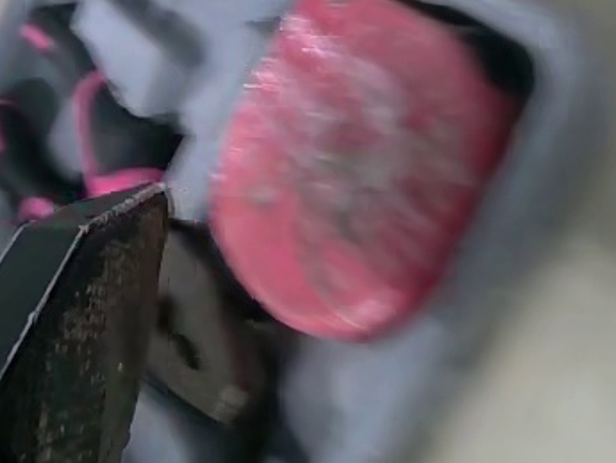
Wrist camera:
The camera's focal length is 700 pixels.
**Which is closer: the point at (88, 413), the point at (600, 397)?**
The point at (88, 413)

**Which is closer: the point at (245, 183), the point at (352, 247)?**
The point at (352, 247)

**Which is closer: the point at (191, 122), the point at (515, 92)?**
The point at (515, 92)

**Find the distance between the point at (529, 233) and the camera. I need it in centimetres.**
9.5 cm

**What's the 3D distance the point at (352, 247) to the point at (515, 92) (centimetres)?**
3.4 cm

**Roughly how far is the point at (88, 413) from the point at (529, 233) in the actual scene (centimetres)?**
6.0 cm

**What is the distance between the point at (245, 183) and the point at (191, 122), measured point to point (centimetres)?**
3.2 cm

